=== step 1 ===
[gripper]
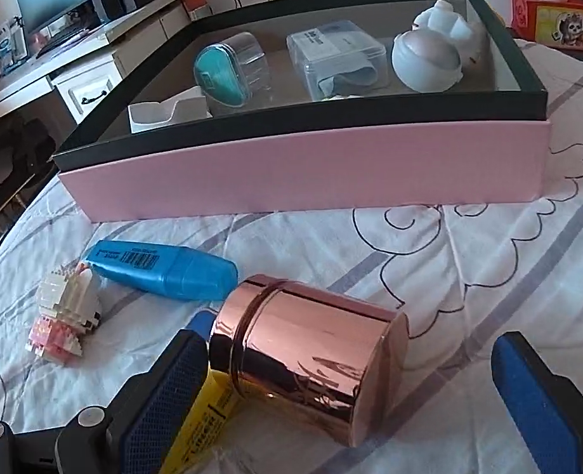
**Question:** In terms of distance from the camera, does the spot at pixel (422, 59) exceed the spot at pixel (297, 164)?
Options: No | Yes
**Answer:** Yes

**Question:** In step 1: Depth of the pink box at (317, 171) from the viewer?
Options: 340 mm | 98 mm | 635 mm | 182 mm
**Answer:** 182 mm

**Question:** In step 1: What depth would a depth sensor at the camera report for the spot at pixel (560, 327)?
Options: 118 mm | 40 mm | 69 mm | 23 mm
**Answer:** 118 mm

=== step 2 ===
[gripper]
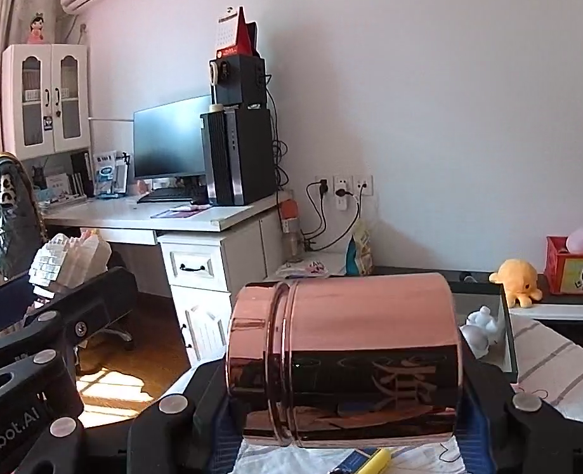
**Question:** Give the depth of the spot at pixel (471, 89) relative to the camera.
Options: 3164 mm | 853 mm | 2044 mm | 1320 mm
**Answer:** 1320 mm

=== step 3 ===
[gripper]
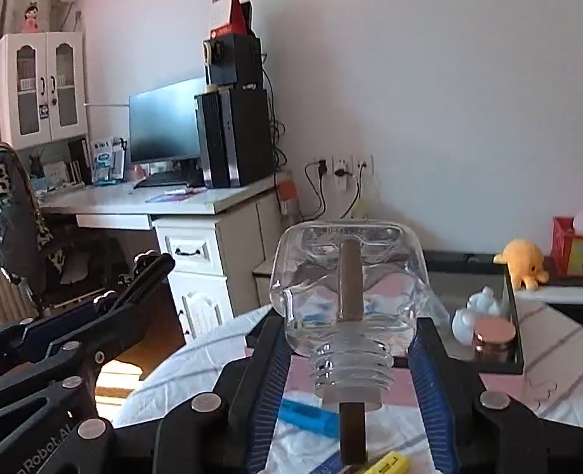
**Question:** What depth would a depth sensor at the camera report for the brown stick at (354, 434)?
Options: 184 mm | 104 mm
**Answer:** 104 mm

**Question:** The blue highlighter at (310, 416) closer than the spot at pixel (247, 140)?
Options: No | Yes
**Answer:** Yes

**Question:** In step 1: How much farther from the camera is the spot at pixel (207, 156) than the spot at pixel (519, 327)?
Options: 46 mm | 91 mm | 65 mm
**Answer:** 65 mm

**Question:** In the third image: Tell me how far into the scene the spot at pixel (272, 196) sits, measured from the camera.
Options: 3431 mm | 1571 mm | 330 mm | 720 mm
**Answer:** 1571 mm

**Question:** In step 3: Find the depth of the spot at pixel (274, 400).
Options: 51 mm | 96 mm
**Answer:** 96 mm

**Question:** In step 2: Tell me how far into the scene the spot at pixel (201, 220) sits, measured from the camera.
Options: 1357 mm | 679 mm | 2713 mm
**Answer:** 1357 mm

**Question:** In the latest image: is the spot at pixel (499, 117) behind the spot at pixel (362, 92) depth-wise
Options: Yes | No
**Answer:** No

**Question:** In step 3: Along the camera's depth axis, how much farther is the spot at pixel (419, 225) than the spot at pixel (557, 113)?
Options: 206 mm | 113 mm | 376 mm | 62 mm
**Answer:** 376 mm

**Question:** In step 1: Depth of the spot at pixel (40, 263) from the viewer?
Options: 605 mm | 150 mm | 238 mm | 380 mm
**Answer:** 238 mm

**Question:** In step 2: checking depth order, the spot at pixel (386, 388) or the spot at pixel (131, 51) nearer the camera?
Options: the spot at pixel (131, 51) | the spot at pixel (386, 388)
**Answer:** the spot at pixel (386, 388)

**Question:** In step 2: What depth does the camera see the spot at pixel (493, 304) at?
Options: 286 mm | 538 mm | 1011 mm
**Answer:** 538 mm

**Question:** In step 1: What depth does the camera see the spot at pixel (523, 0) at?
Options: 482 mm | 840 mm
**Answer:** 840 mm

